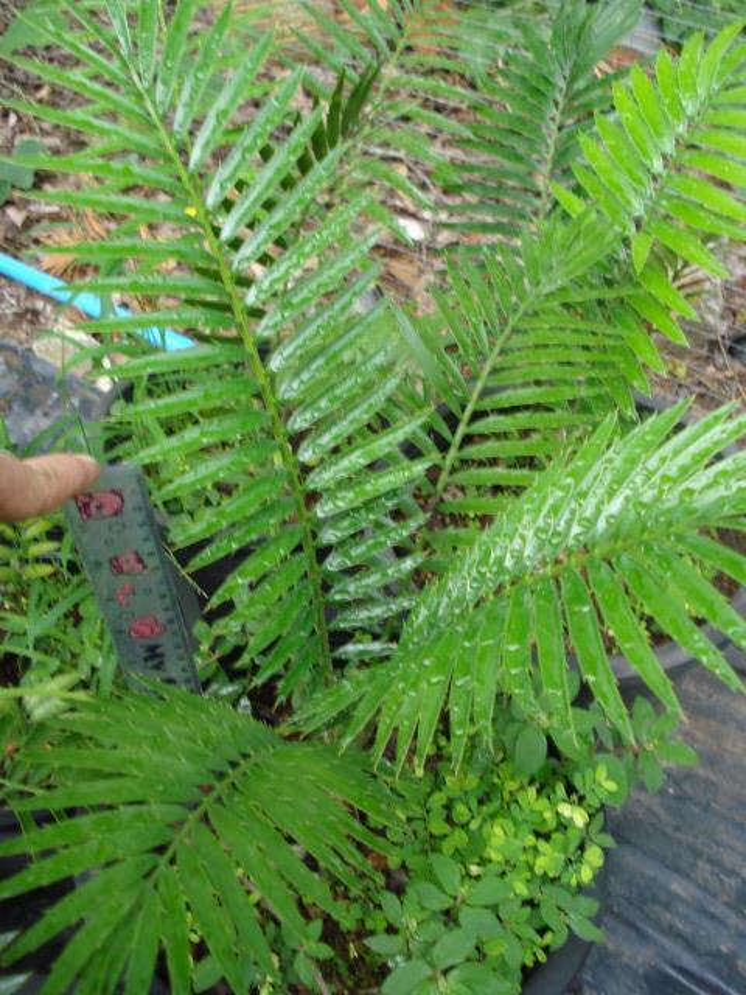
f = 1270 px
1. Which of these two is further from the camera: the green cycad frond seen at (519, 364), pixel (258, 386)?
The green cycad frond seen at (519, 364)
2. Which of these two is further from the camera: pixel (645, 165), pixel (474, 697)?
Pixel (645, 165)
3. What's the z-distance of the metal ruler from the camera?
0.502 m
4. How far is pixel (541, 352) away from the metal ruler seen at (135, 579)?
0.191 m
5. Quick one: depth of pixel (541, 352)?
0.530 m
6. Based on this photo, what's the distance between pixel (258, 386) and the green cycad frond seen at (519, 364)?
0.138 m
